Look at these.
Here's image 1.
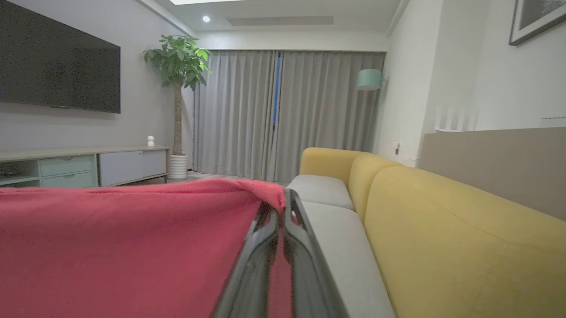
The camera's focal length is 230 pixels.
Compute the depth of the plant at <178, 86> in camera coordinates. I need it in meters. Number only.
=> 3.21
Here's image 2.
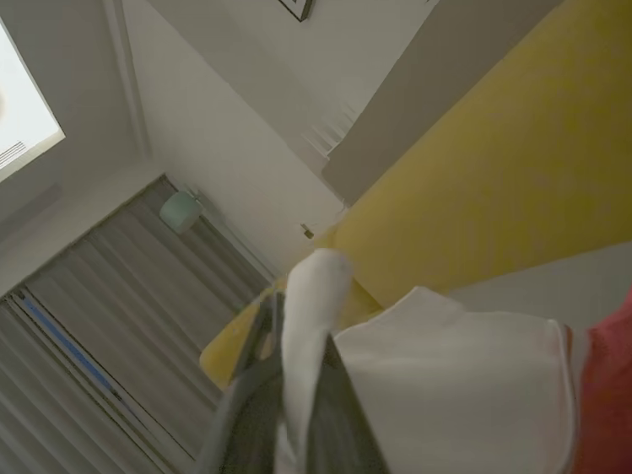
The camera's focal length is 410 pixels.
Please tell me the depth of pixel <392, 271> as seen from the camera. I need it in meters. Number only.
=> 1.31
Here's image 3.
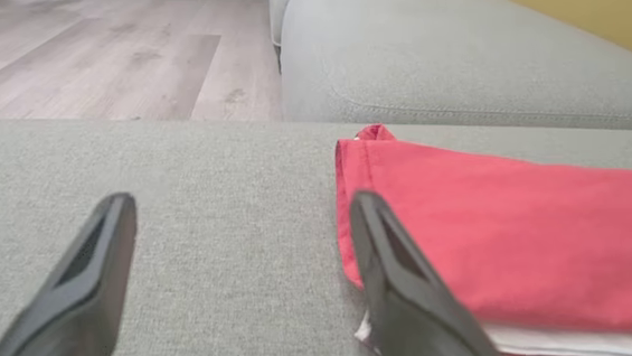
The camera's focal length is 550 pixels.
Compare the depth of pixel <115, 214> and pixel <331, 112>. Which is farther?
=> pixel <331, 112>
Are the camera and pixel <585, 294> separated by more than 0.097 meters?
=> Yes.
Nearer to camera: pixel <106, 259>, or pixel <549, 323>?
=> pixel <106, 259>
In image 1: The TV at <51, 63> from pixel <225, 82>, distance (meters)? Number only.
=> 2.25
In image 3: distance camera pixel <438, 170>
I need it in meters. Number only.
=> 0.32
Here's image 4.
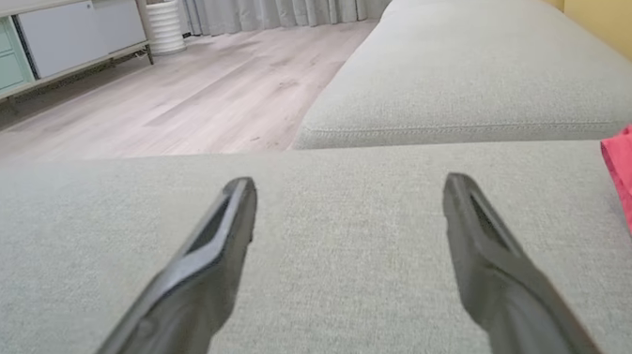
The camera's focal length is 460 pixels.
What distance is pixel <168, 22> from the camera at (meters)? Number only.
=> 3.27
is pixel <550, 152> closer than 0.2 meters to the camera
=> No.
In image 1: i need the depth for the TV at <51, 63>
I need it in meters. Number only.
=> 1.81
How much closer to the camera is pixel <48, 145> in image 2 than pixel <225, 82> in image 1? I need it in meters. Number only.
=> 1.09
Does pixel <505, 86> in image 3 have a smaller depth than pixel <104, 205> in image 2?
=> Yes.
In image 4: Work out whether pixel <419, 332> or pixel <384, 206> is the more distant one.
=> pixel <384, 206>
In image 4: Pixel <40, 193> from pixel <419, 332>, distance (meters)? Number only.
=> 0.43
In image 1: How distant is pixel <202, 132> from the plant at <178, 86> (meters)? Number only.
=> 0.90
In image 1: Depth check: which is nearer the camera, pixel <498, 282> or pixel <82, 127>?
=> pixel <498, 282>
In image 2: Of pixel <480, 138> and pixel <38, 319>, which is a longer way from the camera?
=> pixel <38, 319>
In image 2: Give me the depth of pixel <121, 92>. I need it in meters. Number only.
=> 2.96
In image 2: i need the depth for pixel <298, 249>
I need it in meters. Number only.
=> 2.56
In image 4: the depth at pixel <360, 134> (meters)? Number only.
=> 0.64
